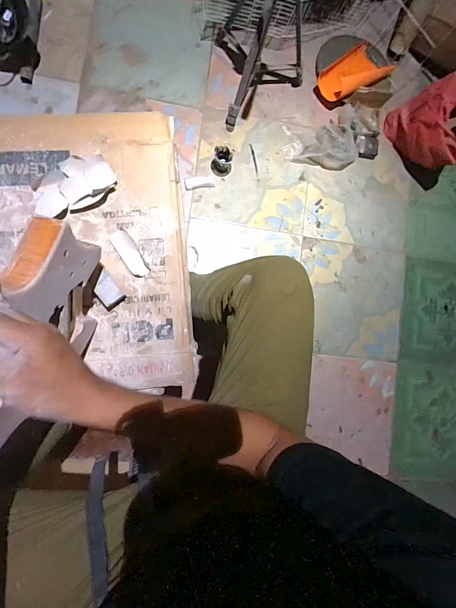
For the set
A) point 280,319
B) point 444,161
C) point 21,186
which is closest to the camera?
point 280,319

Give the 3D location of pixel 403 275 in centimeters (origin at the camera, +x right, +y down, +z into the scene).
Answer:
(65.4, -10.8, 119.6)

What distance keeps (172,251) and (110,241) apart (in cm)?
11.9

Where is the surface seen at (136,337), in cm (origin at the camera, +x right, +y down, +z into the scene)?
(-17.7, 6.4, 62.1)

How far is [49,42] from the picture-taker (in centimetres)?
103.3

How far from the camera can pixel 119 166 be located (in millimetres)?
615

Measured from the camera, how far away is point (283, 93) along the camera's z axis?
3.734 ft

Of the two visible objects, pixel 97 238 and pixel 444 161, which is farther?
pixel 444 161

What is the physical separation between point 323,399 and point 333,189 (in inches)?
29.12

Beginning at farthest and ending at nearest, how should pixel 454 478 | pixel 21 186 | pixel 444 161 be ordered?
pixel 454 478 → pixel 444 161 → pixel 21 186

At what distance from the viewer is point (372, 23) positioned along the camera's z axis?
3.835ft

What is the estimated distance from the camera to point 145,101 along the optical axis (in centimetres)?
106.2

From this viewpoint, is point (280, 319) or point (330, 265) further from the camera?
point (330, 265)

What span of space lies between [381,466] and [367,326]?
47.7 centimetres

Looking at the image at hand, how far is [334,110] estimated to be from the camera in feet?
3.698

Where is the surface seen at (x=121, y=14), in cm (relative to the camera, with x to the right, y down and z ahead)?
(-35.1, -95.9, 106.4)

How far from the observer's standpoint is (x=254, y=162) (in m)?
1.113

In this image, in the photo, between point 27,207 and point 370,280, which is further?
point 370,280

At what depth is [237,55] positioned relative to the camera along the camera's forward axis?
3.557 feet

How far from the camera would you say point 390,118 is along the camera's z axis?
1157 millimetres

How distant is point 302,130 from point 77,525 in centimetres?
125.4

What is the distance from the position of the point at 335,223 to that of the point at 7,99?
3.700ft

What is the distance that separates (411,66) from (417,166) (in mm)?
377
